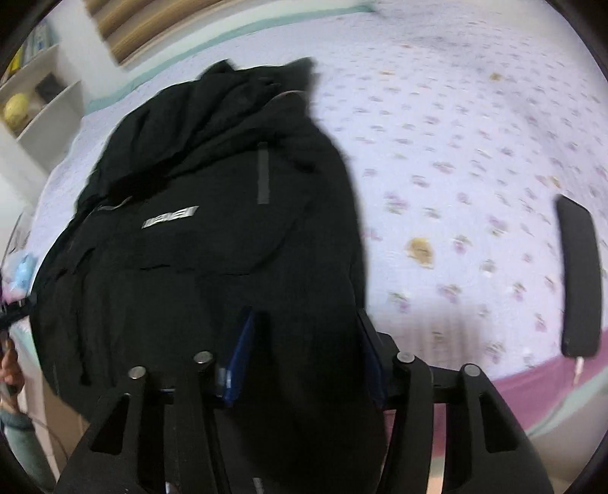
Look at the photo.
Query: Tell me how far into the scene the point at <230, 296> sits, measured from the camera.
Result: 15.0 cm
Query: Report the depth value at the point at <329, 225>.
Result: 16.2 cm
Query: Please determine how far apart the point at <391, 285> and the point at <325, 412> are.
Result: 9.6 cm
